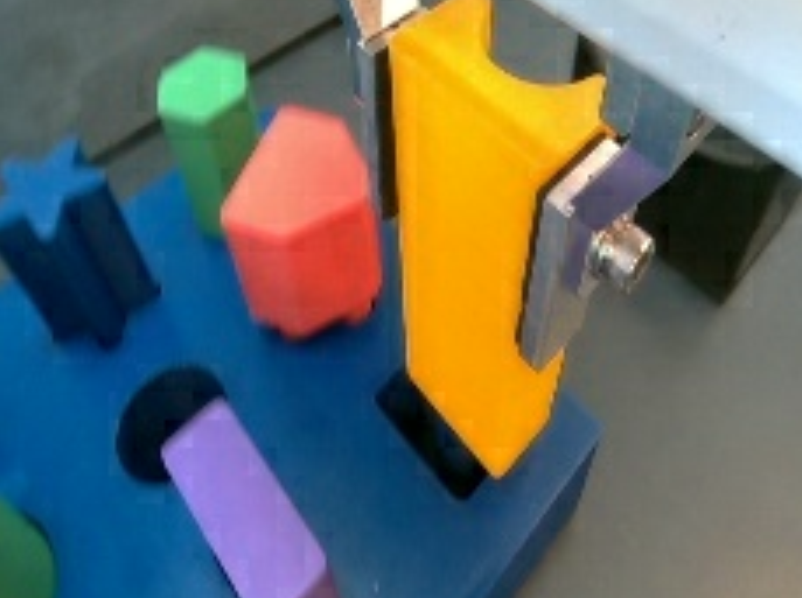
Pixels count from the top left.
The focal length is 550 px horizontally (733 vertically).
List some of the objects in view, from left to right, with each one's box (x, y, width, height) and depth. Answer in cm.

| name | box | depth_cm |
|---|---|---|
| black plastic part | [116, 367, 108, 116] | 23.8 |
| green cylinder block | [158, 45, 101, 193] | 22.7 |
| red block | [221, 105, 161, 234] | 19.3 |
| black plastic part | [378, 371, 109, 129] | 25.0 |

